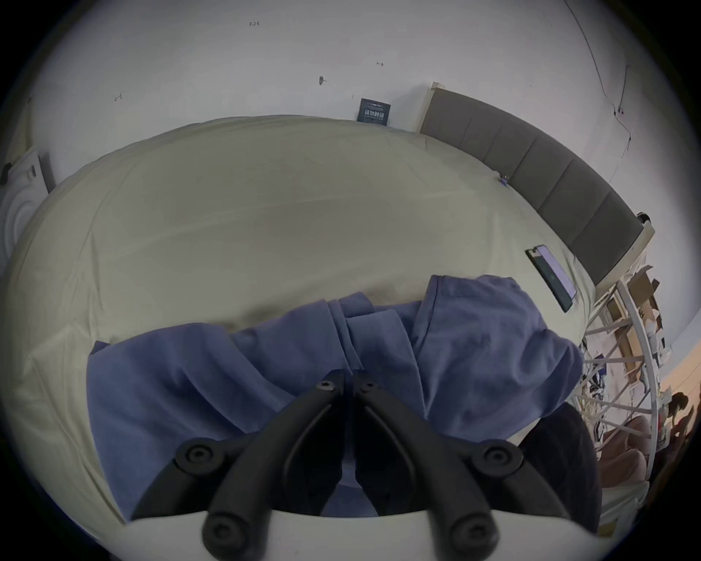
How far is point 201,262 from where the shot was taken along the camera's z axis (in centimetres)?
16.1

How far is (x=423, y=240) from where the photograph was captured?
0.255 meters

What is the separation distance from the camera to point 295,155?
34.1 cm

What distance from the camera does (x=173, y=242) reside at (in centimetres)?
16.6

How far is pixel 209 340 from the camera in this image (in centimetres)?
10.2

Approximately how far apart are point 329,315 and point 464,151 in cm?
99.1

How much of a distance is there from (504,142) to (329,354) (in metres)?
0.933

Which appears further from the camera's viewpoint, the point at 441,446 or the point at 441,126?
the point at 441,126

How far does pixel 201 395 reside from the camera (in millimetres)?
93

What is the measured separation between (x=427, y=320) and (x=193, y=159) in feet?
1.578

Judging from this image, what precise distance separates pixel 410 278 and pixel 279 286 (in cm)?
12.9

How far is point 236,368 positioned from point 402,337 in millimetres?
102

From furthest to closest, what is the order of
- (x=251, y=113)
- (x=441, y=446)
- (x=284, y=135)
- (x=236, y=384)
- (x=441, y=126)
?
(x=441, y=126), (x=251, y=113), (x=284, y=135), (x=236, y=384), (x=441, y=446)

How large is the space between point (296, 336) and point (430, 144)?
87.8 centimetres

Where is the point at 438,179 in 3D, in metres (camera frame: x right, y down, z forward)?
(0.205, -0.239, 0.419)

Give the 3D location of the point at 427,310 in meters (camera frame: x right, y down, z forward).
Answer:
(0.057, 0.022, 0.146)

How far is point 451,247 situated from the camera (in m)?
0.264

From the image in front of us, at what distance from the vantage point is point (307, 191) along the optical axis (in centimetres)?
26.4

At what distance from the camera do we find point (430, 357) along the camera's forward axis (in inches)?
4.84

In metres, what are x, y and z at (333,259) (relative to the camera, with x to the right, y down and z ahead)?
(-0.017, -0.022, 0.200)

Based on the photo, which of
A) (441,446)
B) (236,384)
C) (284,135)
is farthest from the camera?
(284,135)

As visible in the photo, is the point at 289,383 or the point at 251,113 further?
the point at 251,113

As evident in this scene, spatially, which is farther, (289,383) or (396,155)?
(396,155)
